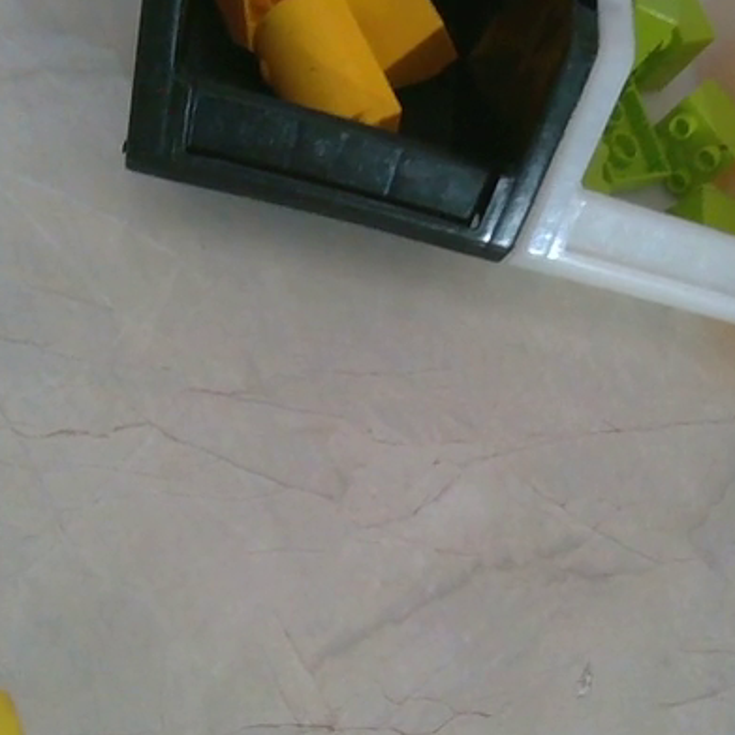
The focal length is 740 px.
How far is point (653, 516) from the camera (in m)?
0.273
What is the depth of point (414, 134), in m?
0.270
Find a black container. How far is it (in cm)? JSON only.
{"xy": [452, 181], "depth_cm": 22.5}
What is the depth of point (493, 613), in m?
0.241
